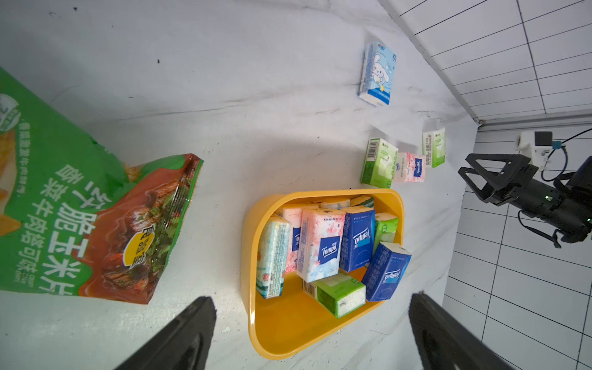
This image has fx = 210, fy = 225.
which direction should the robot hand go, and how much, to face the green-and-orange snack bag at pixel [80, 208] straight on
12.5 cm left / 2.5 cm up
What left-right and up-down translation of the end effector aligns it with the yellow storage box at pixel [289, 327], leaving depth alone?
2.1 cm left / 16.1 cm down
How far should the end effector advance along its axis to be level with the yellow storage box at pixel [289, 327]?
approx. 8.5 cm
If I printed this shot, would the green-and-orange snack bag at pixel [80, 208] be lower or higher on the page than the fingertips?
higher
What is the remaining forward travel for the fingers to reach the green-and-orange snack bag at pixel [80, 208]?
approx. 3.5 cm
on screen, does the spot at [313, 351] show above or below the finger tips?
below
